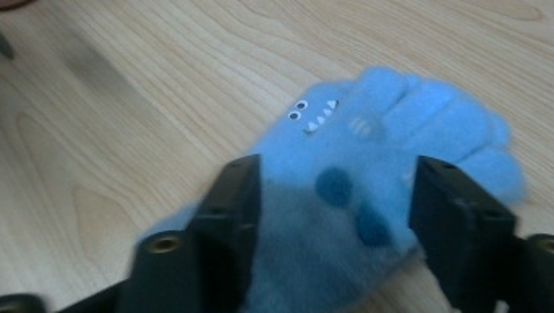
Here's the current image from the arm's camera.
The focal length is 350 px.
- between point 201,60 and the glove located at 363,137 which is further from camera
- point 201,60
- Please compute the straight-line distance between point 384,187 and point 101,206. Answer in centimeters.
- 12 cm
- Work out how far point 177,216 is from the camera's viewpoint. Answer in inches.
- 6 in
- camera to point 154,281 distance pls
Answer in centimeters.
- 6 cm
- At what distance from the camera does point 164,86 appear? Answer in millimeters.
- 185 mm
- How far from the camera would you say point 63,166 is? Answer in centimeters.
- 17 cm
